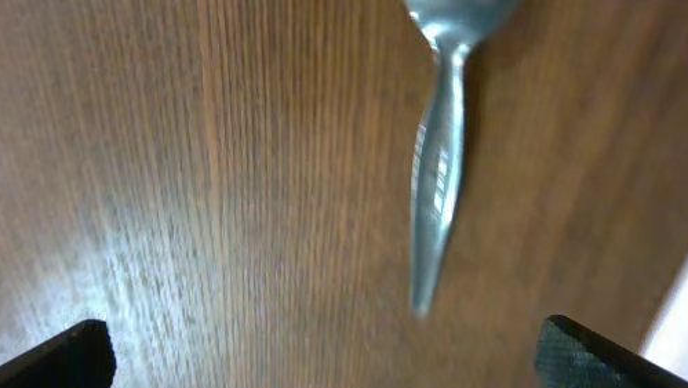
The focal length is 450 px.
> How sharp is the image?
The image is rather soft and blurry, especially toward the right side.
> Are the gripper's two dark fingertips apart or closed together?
The two dark fingertips are wide apart, so the gripper is open.
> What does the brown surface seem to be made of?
Wood or wood-look laminate
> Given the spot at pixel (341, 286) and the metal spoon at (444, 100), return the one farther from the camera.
The spot at pixel (341, 286).
